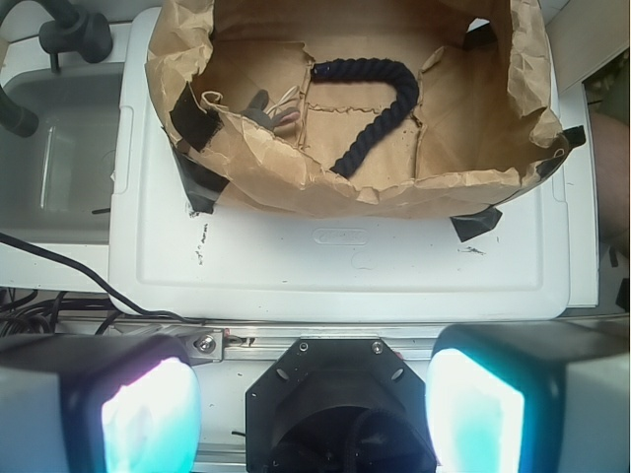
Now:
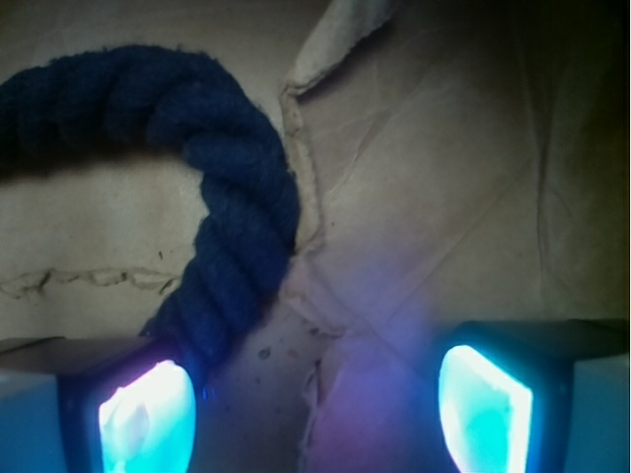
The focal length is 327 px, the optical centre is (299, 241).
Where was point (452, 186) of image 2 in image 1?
[453, 95]
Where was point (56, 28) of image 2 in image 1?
[353, 44]
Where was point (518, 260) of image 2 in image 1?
[468, 114]
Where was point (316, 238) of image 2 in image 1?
[421, 102]
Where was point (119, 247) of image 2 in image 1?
[370, 102]
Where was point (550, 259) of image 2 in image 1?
[477, 115]
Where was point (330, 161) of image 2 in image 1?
[424, 86]
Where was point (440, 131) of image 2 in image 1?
[451, 82]
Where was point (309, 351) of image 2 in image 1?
[416, 131]
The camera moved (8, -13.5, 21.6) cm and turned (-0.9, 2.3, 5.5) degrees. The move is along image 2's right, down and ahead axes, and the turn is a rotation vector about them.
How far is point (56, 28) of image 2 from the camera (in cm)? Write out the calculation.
Same point in image 1: (353, 44)
Lens distortion: too large to triangulate
Estimated depth ≈ 7.1 cm
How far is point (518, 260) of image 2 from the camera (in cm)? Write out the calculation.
Same point in image 1: (468, 114)
Lens distortion: too large to triangulate
Estimated depth ≈ 6.9 cm
